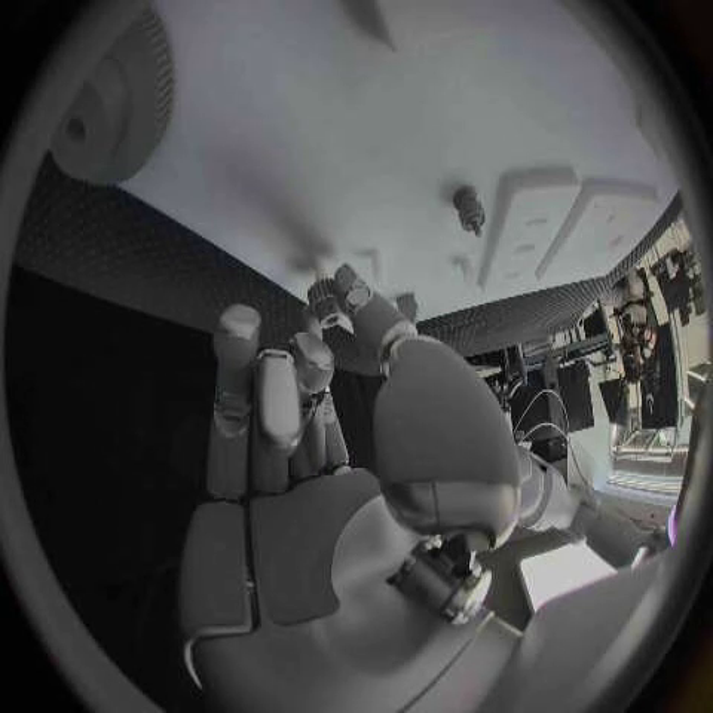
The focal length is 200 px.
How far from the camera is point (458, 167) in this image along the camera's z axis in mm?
71

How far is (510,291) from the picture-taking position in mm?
185

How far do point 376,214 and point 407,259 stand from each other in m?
0.047

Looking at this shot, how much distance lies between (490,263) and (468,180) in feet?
0.249

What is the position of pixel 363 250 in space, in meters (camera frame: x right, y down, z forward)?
(0.008, -0.056, 0.126)

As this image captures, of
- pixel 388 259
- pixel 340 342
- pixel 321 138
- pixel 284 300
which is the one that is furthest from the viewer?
pixel 340 342

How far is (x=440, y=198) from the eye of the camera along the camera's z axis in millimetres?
88

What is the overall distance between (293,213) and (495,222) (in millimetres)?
122

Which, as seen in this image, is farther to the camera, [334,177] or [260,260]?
[260,260]

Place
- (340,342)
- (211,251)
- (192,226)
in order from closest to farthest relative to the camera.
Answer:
(192,226) < (211,251) < (340,342)

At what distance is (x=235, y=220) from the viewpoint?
3.41 inches

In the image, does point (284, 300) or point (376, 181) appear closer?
point (376, 181)

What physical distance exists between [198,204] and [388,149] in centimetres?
9.1

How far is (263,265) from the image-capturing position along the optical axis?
0.124 m

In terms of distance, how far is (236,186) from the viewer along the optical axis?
0.070m

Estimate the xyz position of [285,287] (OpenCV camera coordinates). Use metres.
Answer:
(-0.053, -0.044, 0.153)

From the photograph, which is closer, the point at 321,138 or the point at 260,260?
the point at 321,138

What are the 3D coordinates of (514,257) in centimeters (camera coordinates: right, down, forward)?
(13.1, -6.3, 12.2)

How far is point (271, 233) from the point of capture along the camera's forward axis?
10.1 cm

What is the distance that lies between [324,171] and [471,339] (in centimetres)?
41.3

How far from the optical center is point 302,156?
0.066 meters

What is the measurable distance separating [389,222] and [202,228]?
0.350 ft

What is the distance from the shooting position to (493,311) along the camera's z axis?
0.249 metres
